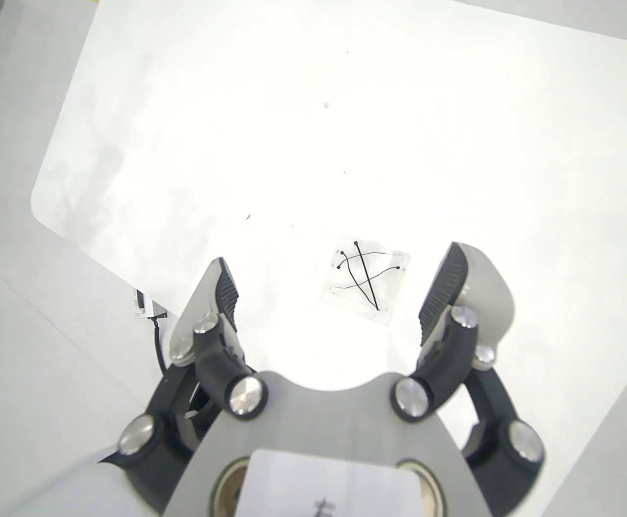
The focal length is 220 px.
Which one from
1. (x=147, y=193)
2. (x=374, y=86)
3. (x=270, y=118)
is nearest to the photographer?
(x=374, y=86)

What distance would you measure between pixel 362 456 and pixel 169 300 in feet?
1.465

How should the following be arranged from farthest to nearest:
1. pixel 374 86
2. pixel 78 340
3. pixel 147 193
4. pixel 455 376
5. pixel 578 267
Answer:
1. pixel 78 340
2. pixel 147 193
3. pixel 374 86
4. pixel 578 267
5. pixel 455 376

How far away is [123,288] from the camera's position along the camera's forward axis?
128.0 cm

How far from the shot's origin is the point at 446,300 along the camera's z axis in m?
0.085

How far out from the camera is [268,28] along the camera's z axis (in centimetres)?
34.8

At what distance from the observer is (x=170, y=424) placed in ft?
0.214

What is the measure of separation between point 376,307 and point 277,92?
36.1 cm

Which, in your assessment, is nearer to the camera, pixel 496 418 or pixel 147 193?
pixel 496 418

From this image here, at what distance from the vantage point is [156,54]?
1.295ft

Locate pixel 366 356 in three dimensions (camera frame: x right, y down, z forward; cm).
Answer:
(4.9, 16.4, 31.0)

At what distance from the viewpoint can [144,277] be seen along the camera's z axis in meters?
0.393

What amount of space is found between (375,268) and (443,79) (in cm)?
26.7

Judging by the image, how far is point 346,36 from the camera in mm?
320

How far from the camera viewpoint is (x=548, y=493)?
0.848 feet

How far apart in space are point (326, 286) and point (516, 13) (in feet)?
1.402

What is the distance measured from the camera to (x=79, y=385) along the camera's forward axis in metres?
1.354

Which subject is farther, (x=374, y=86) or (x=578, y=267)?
(x=374, y=86)

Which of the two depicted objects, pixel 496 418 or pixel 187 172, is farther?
pixel 187 172

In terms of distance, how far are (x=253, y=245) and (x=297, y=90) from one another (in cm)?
25.0

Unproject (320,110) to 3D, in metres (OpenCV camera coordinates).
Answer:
(-0.018, -0.197, 0.327)

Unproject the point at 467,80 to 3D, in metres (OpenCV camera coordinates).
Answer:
(0.174, -0.208, 0.282)

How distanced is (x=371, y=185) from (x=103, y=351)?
188.9 cm
